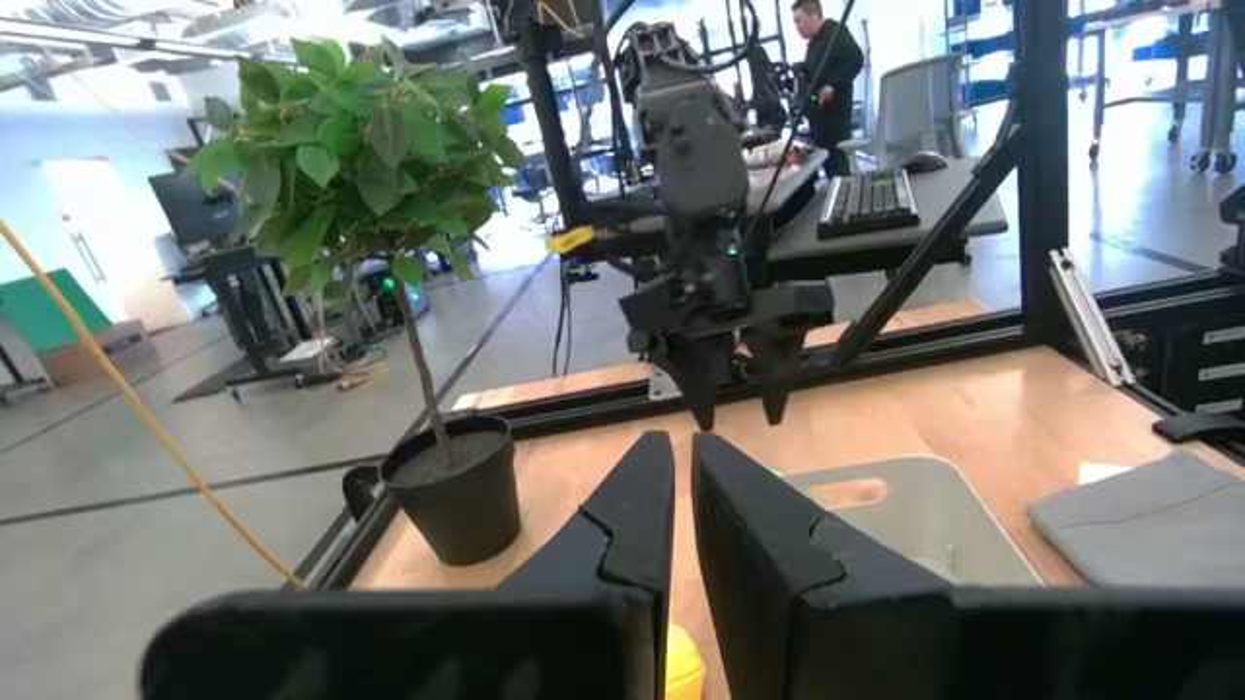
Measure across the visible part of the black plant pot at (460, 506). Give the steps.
Actual span ≈ 9.2 cm
Opposite edges: (408, 513), (513, 473)
Apparent span = √((513 - 408)² + (513 - 473)²) = 112 px
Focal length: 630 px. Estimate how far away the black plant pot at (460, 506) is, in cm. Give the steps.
Distance from the camera = focal length · actual span / apparent span = 630 · 9.2 / 112 = 51.8 cm
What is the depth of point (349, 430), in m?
3.34
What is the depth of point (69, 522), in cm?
301.6
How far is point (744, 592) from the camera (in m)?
0.08
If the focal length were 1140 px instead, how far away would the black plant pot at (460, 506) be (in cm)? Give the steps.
Distance from the camera = focal length · actual span / apparent span = 1140 · 9.2 / 112 = 93.6 cm
